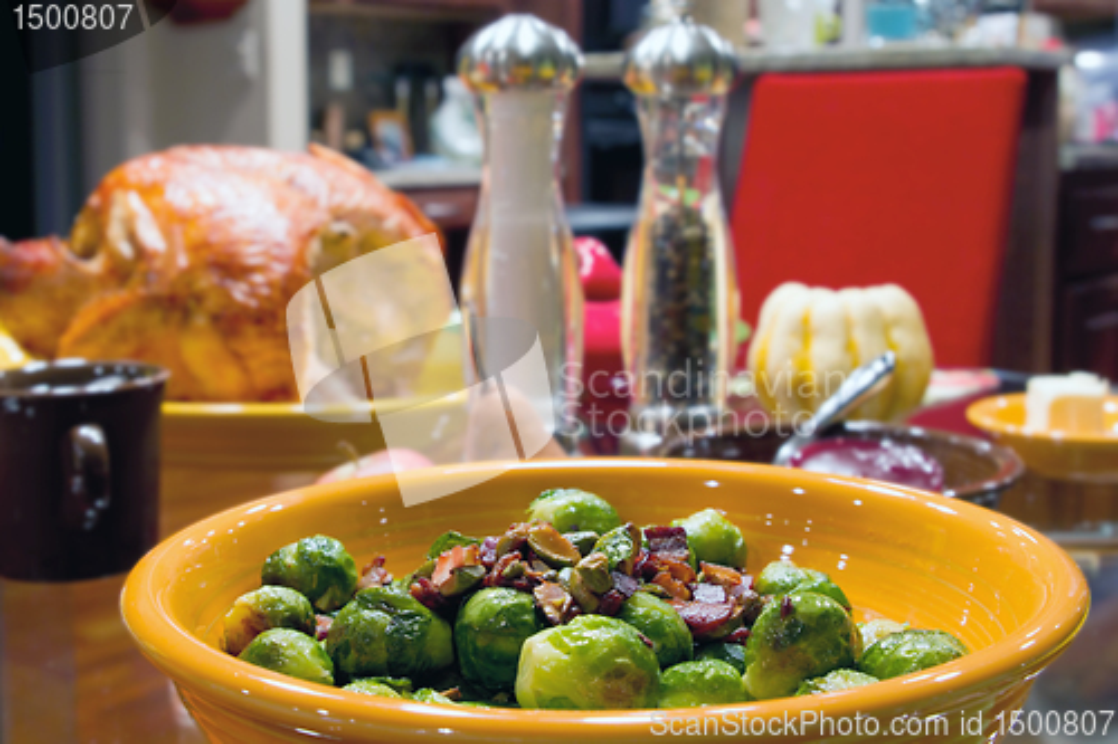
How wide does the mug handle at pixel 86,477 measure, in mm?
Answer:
Around 21 mm
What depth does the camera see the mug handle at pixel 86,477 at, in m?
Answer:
Around 0.922 m
